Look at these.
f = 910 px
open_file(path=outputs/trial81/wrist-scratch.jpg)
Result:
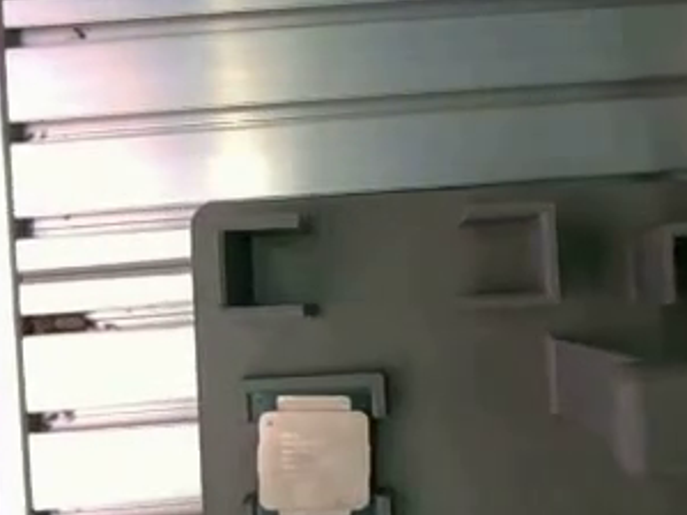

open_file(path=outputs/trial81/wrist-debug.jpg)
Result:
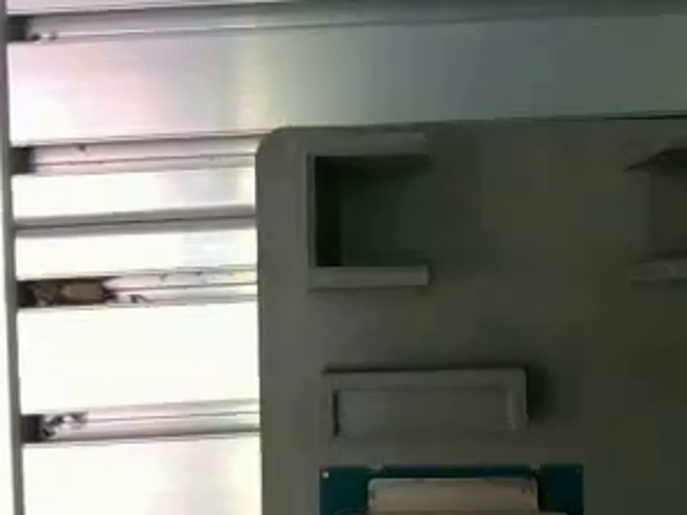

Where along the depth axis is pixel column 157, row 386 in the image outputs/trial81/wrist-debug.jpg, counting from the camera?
27.3 centimetres
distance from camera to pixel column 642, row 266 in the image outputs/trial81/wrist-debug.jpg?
25.4 centimetres
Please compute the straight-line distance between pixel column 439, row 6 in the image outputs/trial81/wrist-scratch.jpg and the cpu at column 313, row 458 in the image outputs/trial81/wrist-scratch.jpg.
19.2 centimetres
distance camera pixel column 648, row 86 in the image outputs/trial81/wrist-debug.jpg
26.8 centimetres
